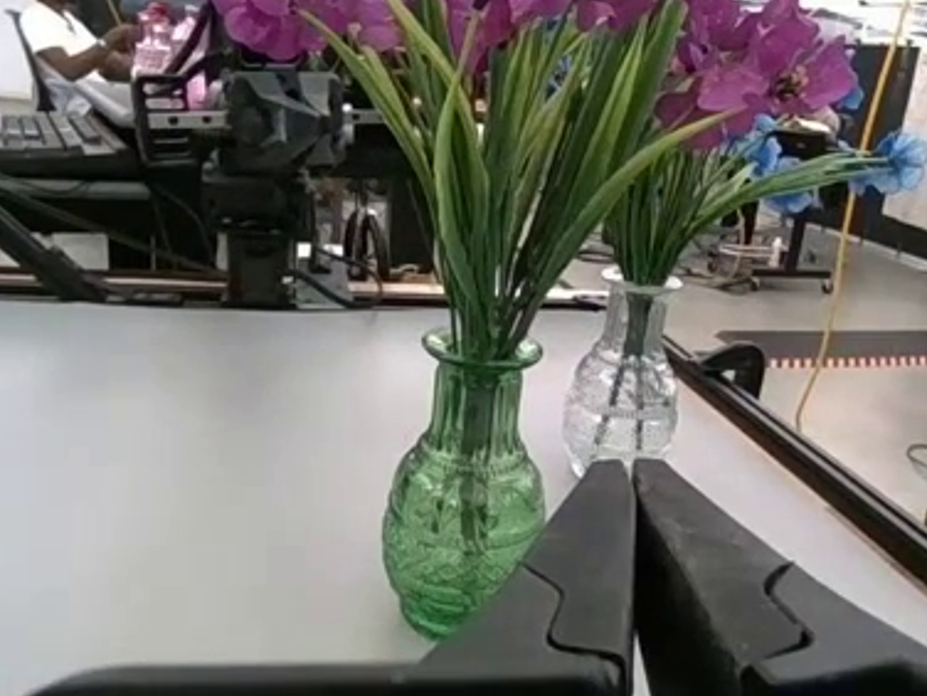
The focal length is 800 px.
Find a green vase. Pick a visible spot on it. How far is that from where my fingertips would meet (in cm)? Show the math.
Where the fingertips would meet: pixel (634, 494), depth ≈ 10.9 cm
Green vase: pixel (462, 519), depth ≈ 33.6 cm
Ahead = object depth − fingertip depth = 33.6 − 10.9 = 22.7 cm
Right of the fingertips ≈ -5.0 cm
Down from the fingertips ≈ 4.9 cm
Distance = √(ahead² + right² + down²) = √(22.7² + (-5.0)² + 4.9²) = 23.8 cm
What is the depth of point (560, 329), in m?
0.79
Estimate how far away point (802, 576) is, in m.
0.07
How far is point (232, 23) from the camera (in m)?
0.28
